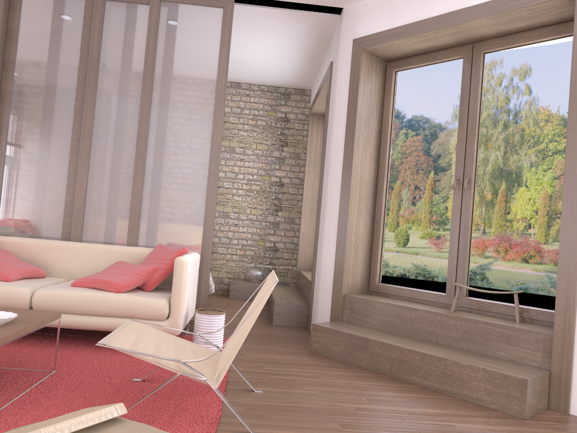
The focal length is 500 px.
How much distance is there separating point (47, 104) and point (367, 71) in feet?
10.1

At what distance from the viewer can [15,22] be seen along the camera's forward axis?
479cm

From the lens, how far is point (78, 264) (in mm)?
4431

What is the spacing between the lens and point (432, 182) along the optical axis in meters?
4.45

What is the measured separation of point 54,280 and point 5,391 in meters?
1.64

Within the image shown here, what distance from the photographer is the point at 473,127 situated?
13.8 ft

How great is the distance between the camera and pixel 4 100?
476 centimetres

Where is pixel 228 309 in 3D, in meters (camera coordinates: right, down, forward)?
(-0.74, 1.14, 6.13)

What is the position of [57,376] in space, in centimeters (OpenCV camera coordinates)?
(-139, 96, 300)

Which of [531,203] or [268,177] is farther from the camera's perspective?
[268,177]

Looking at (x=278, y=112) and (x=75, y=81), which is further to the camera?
(x=278, y=112)

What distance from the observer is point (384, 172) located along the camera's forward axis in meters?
4.80

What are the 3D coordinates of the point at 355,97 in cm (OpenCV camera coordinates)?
(63, -111, 465)

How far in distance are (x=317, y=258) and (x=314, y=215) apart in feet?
6.76

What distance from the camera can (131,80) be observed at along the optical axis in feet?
15.8

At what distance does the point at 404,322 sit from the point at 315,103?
11.7 feet

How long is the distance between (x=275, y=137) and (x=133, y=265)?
4.06 m

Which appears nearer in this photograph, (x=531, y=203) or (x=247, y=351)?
(x=531, y=203)

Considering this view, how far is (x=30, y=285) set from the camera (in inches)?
149

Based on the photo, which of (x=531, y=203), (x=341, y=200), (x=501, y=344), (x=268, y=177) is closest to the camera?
(x=501, y=344)

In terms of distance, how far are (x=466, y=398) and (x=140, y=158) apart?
344 centimetres

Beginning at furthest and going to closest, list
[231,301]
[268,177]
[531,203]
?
[268,177], [231,301], [531,203]

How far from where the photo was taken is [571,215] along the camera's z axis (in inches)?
128
